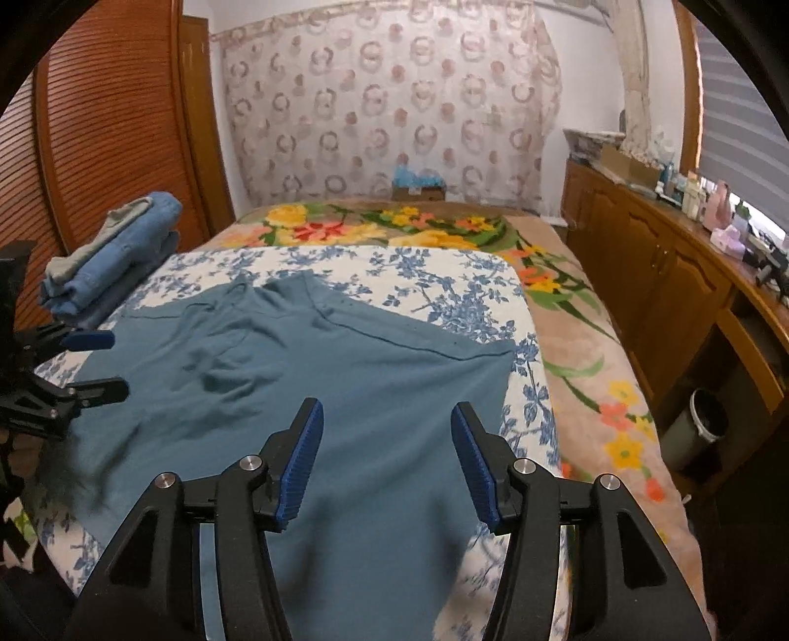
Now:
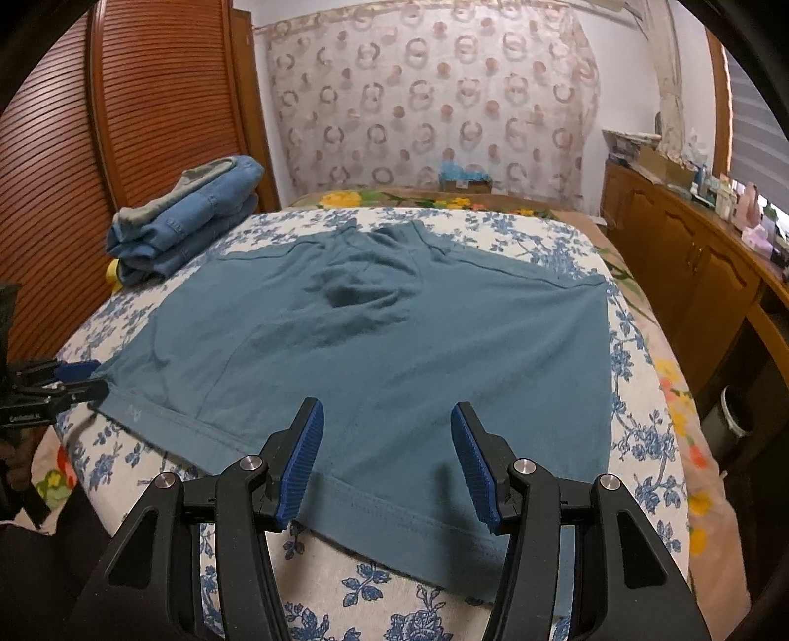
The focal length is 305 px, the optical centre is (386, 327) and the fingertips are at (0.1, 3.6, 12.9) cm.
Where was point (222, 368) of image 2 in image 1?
[114, 451]
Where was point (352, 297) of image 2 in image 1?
[215, 384]
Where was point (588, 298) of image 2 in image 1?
[486, 374]
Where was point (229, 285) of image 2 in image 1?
[132, 351]
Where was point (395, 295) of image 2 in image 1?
[251, 383]
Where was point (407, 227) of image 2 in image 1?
[295, 280]
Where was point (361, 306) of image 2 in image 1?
[219, 398]
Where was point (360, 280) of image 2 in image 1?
[224, 363]
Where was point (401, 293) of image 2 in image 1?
[258, 380]
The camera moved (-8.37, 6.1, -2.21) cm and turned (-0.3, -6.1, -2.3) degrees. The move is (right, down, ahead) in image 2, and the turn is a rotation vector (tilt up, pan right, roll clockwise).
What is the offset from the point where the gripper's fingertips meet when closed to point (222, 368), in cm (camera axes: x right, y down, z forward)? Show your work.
Match in image 1: (114, 451)
Lens distortion: too large to triangulate
Estimated depth ≈ 20.2 cm
Right of the camera ≈ -12.2 cm
Down from the camera ≈ 3.1 cm
Offset = (right, down, depth) - fingertips = (-12.2, 3.1, 20.2) - (0.1, 3.6, 12.9) = (-12.3, -0.5, 7.3) cm
Would the fingertips close on that exact spot? no
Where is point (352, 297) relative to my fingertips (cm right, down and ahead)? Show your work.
Match in image 1: (215, 384)
Lens distortion: too large to triangulate
Estimated depth ≈ 23.8 cm
Right of the camera = (x - centre x) * depth / focal length = (352 - 386) * 23.8 / 305 = -2.7 cm
Down from the camera = (y - centre y) * depth / focal length = (297 - 327) * 23.8 / 305 = -2.3 cm
Offset = (right, down, depth) - fingertips = (-2.7, -2.3, 23.8) - (0.1, 3.6, 12.9) = (-2.8, -5.9, 10.9) cm
Would the fingertips close on that exact spot? no
